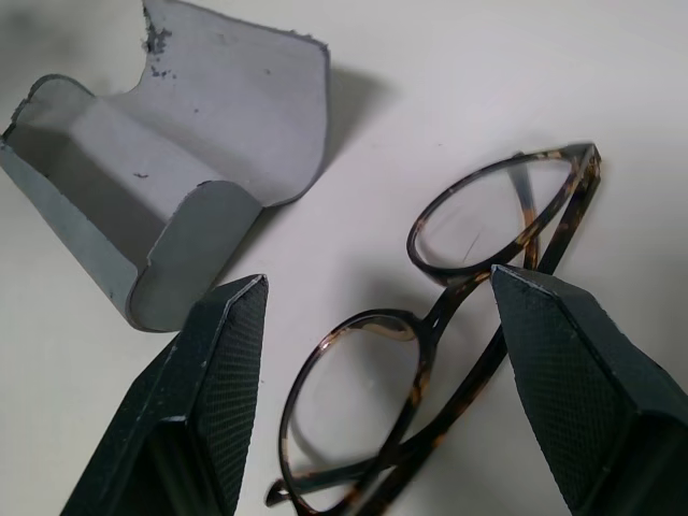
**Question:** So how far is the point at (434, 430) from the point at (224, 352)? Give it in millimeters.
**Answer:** 72 mm

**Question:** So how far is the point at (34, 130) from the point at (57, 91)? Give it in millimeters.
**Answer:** 31 mm

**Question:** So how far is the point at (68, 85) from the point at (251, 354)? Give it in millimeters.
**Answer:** 228 mm

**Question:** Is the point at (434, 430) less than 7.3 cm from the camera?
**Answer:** no

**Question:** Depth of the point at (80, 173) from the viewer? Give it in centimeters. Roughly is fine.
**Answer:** 21 cm

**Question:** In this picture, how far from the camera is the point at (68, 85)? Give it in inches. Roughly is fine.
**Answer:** 9 in

